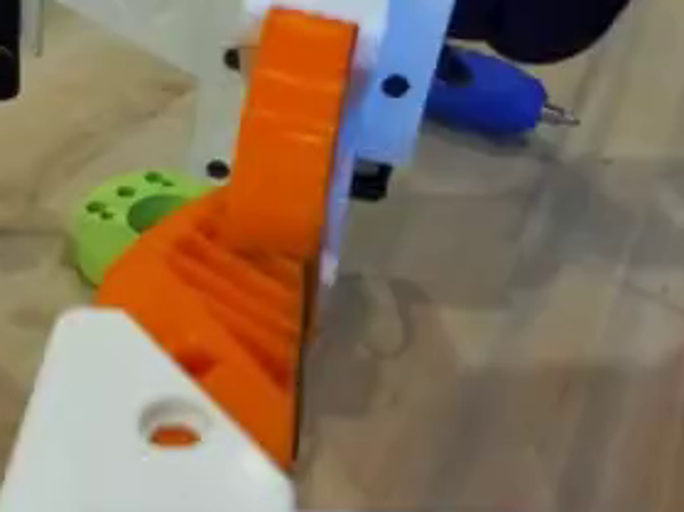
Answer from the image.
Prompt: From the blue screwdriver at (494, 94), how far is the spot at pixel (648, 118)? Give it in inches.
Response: About 5.0 in apart.

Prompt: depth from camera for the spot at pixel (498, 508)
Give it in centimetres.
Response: Estimated at 33.9 cm.

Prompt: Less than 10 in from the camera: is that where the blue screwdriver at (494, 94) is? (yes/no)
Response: No

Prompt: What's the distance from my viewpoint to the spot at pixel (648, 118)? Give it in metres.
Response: Somewhere near 0.595 m.

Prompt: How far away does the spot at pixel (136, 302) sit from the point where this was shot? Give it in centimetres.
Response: Approximately 10.5 cm.

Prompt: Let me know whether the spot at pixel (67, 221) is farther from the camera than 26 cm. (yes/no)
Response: Yes

